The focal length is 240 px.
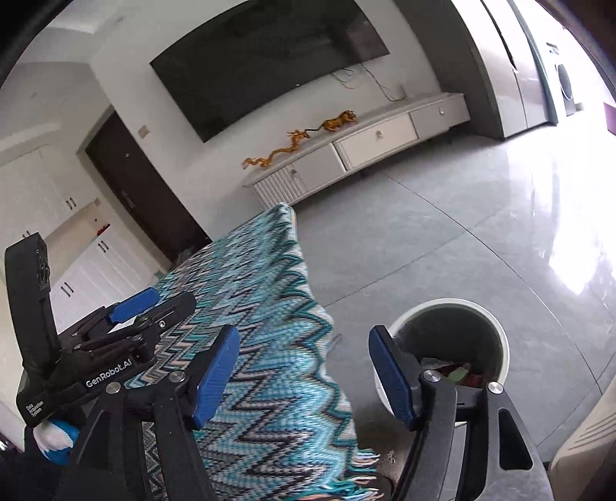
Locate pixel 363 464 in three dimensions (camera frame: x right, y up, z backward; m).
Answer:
(0.076, -0.253, -0.222)

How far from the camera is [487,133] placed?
1.186 meters

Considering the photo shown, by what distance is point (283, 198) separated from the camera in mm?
1544

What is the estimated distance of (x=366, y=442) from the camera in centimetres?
45.3

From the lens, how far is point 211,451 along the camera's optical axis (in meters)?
0.183

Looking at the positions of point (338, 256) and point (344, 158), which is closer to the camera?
point (338, 256)

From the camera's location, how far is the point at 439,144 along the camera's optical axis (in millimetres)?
1469

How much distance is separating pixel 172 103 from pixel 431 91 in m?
2.077

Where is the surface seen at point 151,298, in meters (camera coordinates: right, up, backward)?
(-0.155, -0.031, -0.205)

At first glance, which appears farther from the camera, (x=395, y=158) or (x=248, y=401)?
(x=395, y=158)

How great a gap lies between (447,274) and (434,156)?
3.666 ft

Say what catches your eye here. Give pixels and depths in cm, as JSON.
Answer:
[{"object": "trash bin", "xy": [496, 331], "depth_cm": 30.3}]

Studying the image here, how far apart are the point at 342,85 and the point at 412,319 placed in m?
1.722

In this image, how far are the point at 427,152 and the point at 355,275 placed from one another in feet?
4.107

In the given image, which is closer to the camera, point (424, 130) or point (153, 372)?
point (153, 372)

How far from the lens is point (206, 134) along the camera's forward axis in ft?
4.571

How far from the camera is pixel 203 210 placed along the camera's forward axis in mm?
1808

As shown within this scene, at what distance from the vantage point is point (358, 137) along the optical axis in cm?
135.8
